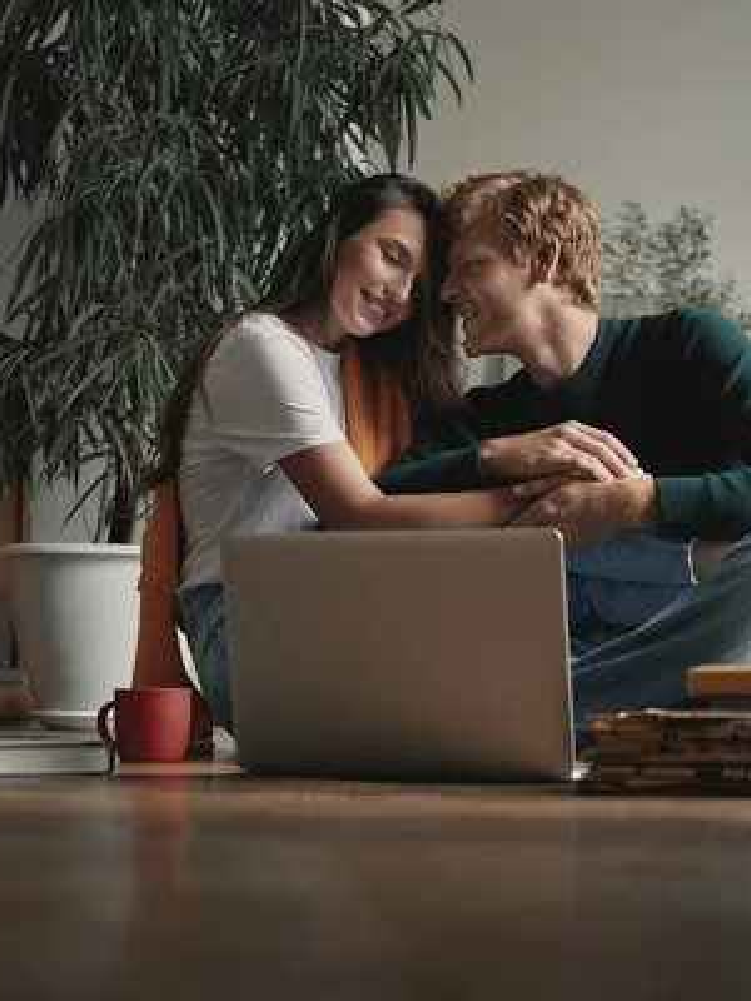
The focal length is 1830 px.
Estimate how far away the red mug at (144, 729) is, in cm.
219.1
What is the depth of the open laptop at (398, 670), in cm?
185.9
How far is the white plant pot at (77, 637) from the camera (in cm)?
365.2
